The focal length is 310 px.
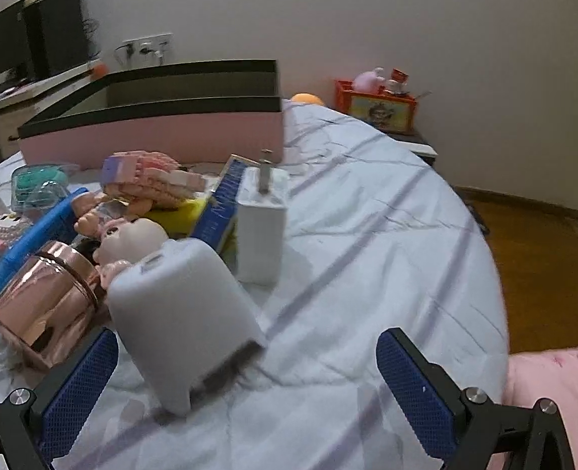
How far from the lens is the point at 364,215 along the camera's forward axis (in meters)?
0.213

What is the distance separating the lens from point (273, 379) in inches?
4.71

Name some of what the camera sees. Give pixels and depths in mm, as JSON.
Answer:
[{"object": "rose-gold cup", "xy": [50, 306], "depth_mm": 102}, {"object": "blue tube", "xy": [35, 240], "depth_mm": 129}, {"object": "doll", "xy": [131, 235], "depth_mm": 138}, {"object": "white charger", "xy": [262, 225], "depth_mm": 146}]

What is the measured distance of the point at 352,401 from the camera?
112mm

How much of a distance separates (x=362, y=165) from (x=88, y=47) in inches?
57.36

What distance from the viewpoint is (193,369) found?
10.0cm

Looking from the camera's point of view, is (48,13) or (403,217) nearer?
(403,217)

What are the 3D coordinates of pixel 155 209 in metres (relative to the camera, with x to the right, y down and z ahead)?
(-0.077, -0.015, 0.169)

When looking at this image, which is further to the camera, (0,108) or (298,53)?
(298,53)

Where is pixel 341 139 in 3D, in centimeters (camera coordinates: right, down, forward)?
(5.6, -9.9, 31.4)

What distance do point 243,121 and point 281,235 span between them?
13.7 centimetres

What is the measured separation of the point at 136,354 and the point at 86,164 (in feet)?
0.799

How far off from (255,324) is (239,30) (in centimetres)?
135.9

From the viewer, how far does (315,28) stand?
1120mm

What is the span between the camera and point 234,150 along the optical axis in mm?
260

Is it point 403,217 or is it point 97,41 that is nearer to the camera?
point 403,217

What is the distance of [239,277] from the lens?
0.537 ft

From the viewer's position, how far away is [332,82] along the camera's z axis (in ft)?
4.198
